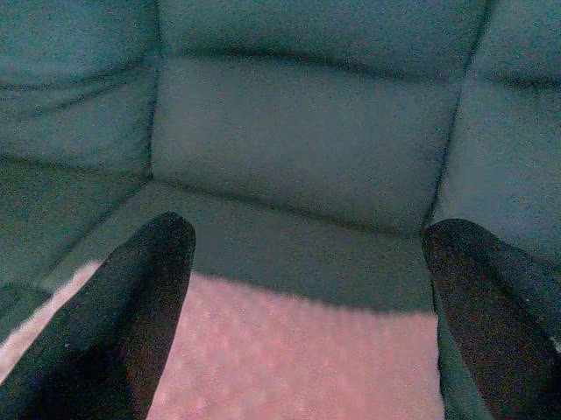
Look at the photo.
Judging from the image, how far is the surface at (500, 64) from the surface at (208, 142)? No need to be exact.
46 centimetres
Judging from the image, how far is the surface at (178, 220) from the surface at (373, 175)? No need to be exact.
51 centimetres
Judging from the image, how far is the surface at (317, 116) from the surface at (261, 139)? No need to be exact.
10 centimetres
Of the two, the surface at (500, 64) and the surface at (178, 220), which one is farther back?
the surface at (500, 64)
